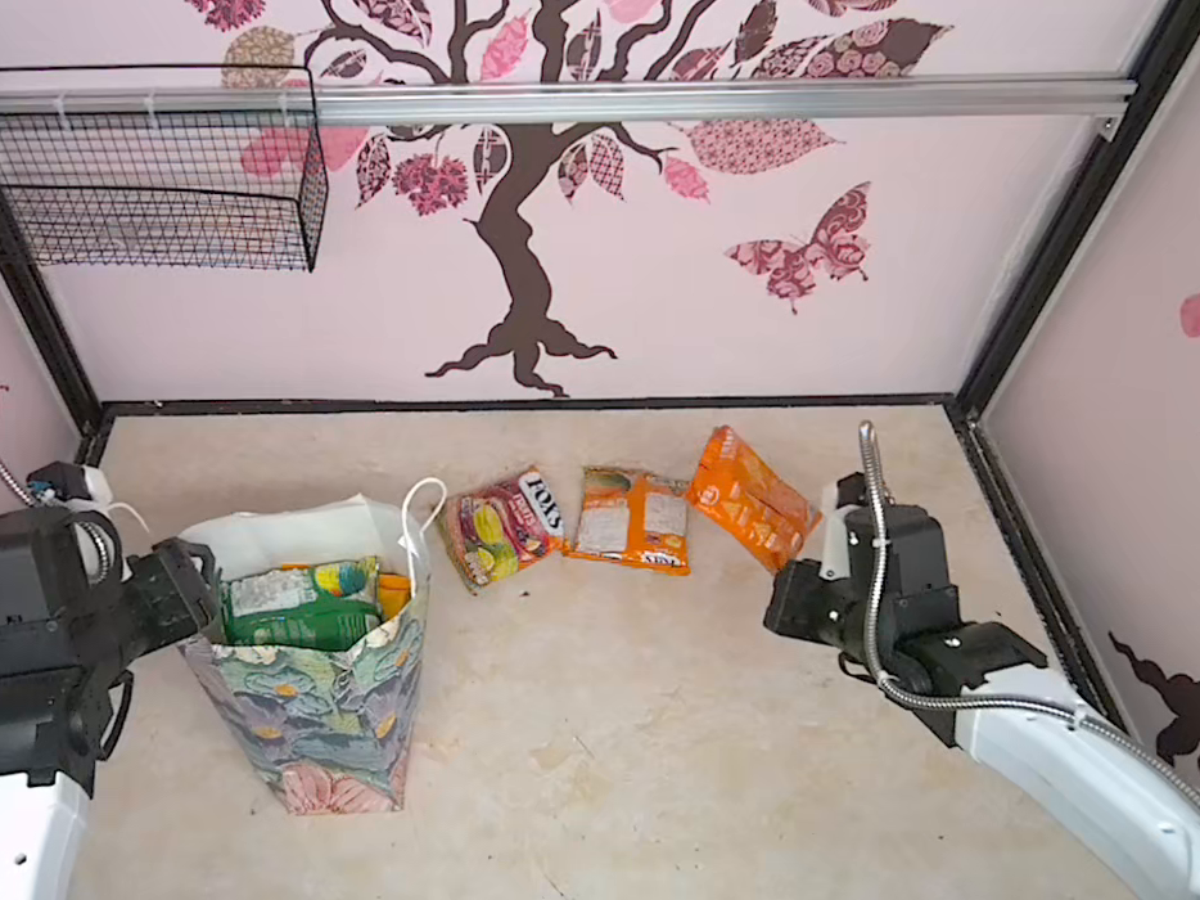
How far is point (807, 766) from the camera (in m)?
0.918
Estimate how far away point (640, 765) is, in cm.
92.4
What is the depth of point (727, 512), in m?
0.858
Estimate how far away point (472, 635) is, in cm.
102.2
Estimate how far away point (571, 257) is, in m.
1.124
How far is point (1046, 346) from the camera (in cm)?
115.3
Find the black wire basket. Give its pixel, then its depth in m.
(82, 162), 0.961 m
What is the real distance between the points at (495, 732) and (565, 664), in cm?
11.2
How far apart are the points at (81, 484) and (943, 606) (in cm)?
61.3
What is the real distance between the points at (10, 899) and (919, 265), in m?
1.150
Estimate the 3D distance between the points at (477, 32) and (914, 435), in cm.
74.1
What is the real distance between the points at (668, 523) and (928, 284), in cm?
47.0
